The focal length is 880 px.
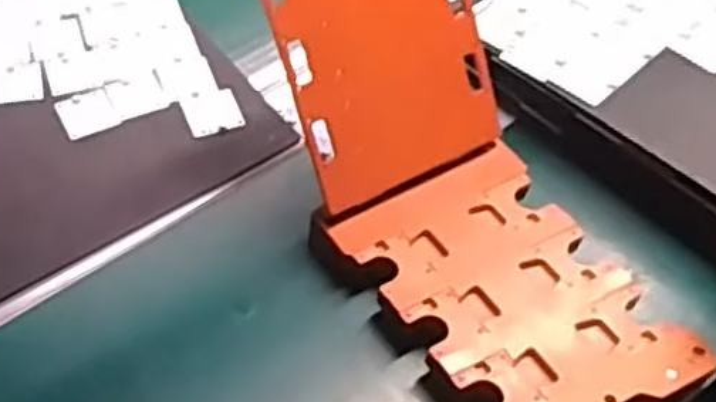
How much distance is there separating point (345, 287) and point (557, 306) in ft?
0.492

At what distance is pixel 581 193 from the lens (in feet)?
2.637

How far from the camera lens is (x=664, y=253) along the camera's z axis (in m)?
0.769

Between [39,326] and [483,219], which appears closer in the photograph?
[39,326]

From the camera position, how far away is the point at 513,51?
793 millimetres

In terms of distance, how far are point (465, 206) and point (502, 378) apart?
0.148 metres

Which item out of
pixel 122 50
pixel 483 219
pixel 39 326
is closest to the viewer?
pixel 39 326

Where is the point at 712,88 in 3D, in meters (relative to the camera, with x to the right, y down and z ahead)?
(0.269, -0.083, 0.785)

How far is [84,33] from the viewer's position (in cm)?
80.1

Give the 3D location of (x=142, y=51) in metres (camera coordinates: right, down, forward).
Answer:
(-0.197, -0.137, 0.806)

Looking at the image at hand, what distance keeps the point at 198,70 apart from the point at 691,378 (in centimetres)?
46.4

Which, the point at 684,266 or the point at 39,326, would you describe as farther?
the point at 684,266

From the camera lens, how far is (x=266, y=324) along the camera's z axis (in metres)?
0.676

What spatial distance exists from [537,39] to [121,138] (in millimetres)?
357

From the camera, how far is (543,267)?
0.687 m

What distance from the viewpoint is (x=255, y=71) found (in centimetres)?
83.0

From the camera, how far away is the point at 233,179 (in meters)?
0.754

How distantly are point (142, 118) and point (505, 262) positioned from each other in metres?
0.327

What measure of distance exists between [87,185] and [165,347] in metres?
0.167

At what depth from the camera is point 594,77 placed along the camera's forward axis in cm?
77.8

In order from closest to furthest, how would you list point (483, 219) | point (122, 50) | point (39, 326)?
point (39, 326) → point (483, 219) → point (122, 50)

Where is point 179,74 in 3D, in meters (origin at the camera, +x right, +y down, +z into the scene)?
(-0.162, -0.114, 0.800)

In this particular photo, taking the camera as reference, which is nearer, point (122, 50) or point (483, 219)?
point (483, 219)
